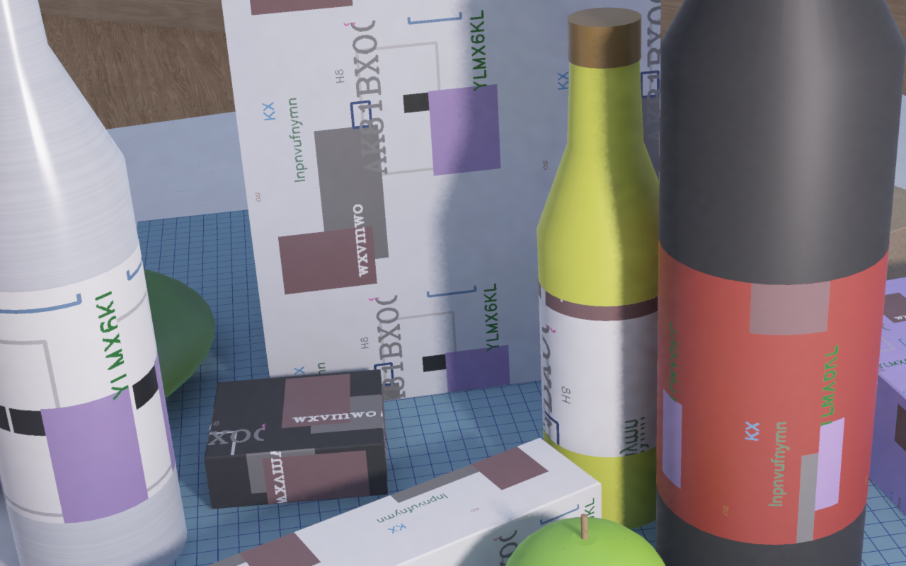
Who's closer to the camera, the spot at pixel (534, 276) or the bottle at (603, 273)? the bottle at (603, 273)
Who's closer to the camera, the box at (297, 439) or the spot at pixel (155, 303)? the box at (297, 439)
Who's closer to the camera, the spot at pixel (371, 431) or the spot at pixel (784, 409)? the spot at pixel (784, 409)
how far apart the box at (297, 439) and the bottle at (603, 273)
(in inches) about 7.1in
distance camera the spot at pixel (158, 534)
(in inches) about 24.4in
